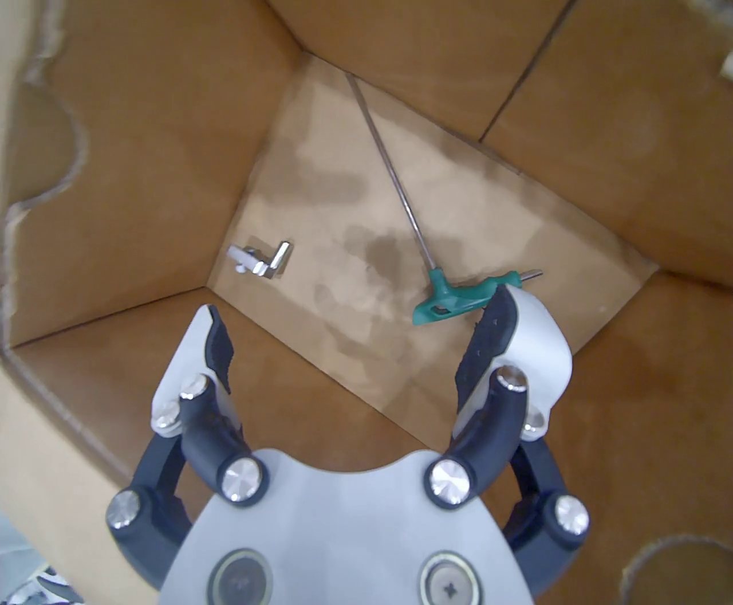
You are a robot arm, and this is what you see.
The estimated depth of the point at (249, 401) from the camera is 18.9 cm.
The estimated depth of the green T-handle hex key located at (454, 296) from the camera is 19.2 cm.
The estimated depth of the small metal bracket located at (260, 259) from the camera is 22.9 cm.
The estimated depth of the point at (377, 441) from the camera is 22.0 cm.
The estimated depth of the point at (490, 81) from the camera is 10.6 cm.
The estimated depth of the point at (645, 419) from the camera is 12.1 cm.
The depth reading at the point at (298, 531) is 5.1 cm.
